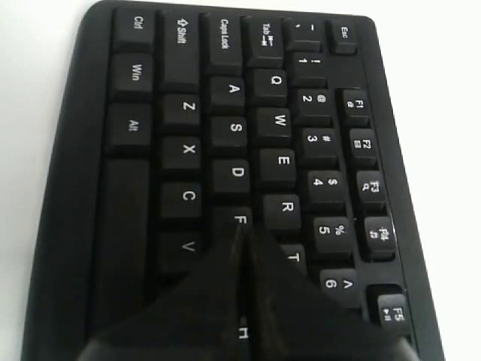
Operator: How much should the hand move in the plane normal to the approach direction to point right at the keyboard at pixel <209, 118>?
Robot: 1.4cm left; 3.9cm up
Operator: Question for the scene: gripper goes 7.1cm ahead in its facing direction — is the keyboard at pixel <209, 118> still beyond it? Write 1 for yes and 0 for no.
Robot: 0
